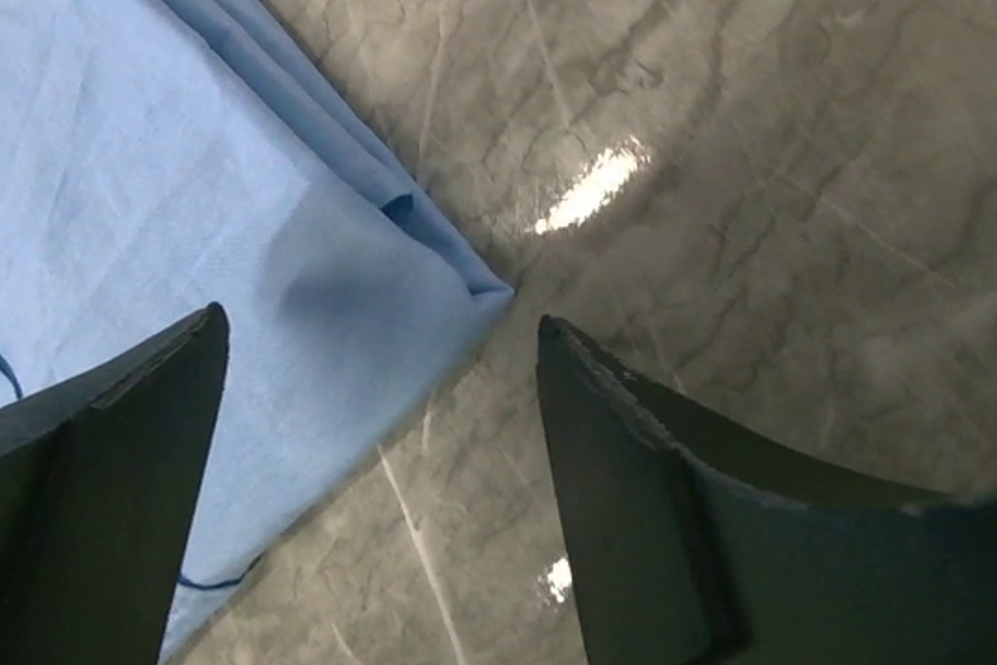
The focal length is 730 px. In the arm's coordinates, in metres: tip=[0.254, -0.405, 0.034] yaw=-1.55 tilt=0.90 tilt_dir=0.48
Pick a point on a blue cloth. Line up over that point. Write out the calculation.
Blue cloth: pixel (80, 143)
Spot straight below the gripper: (391, 324)
Gap right in the image: about -0.083 m
Gap up in the image: about 0.039 m
Image right, in the arm's axes = (cos(yaw), sin(yaw)) = (cos(-1.55), sin(-1.55)) = (0.021, -1.000)
Image up, in the arm's axes = (-sin(yaw), cos(yaw)) = (1.000, 0.021)
Move = gap right * image right + gap up * image up = -0.083 * (0.021, -1.000) + 0.039 * (1.000, 0.021) = (0.037, 0.084) m
New position = tip + move = (0.254, -0.405) + (0.037, 0.084) = (0.291, -0.321) m
Length of the move = sqrt(0.037^2 + 0.084^2) = 0.092 m
Lined up before the move (within 0.02 m)? 0.092 >= 0.02, so no
